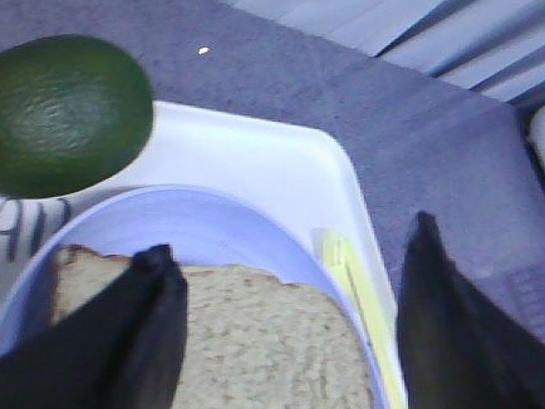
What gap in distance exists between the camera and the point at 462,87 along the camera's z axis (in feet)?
2.49

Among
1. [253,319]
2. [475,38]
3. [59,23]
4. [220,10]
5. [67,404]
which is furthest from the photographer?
[475,38]

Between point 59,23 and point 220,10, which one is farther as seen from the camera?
point 220,10

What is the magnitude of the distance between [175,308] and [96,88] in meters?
0.16

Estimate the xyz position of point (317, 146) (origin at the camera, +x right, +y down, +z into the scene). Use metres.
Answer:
(0.033, -0.044, 0.460)

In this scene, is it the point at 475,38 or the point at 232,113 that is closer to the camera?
the point at 232,113

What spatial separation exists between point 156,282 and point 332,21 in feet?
1.51

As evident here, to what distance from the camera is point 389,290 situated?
1.485 ft

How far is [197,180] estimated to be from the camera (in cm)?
36.4

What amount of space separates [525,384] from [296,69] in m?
0.44

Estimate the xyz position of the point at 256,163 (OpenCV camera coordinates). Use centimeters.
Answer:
(-1.0, -2.7, 41.0)

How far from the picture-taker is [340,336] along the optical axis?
294 mm

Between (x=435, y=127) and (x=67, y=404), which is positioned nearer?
(x=67, y=404)

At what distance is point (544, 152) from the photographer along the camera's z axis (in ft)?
2.73

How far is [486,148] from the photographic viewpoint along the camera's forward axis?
74.6cm

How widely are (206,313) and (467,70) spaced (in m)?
0.55

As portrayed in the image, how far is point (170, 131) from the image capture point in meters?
0.36

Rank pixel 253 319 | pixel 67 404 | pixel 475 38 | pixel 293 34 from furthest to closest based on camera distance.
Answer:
pixel 475 38, pixel 293 34, pixel 253 319, pixel 67 404

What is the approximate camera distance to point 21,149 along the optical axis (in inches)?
9.67

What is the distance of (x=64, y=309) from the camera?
0.24 m

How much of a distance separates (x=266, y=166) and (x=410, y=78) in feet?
1.02

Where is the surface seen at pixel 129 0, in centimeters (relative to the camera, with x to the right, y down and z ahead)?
(-8.9, -12.8, 38.5)

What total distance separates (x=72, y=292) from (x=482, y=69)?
0.60 meters
